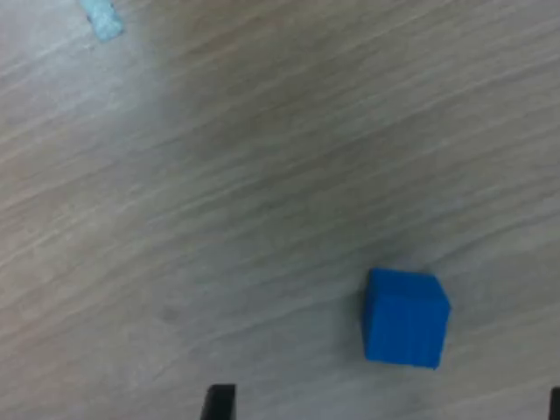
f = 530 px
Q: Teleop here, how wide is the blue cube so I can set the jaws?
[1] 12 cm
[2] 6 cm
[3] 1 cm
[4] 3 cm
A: 4
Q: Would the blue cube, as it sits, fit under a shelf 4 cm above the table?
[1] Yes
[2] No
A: 1
